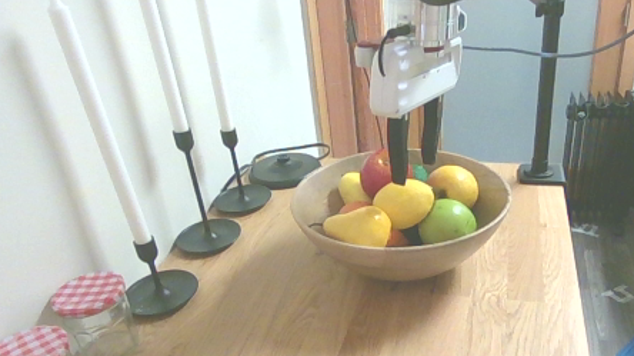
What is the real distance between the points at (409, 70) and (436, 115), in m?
0.125
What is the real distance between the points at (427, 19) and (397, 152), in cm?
16.1
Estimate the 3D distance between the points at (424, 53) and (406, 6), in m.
0.059
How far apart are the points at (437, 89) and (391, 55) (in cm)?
12.7
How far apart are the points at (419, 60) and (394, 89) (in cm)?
6.9
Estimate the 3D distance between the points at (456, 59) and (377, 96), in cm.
18.4
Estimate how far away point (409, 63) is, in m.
0.645
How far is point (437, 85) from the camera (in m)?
0.731
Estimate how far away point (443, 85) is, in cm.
74.8
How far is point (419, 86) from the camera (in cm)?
68.1
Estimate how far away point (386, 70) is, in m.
0.627
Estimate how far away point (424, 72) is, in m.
0.688
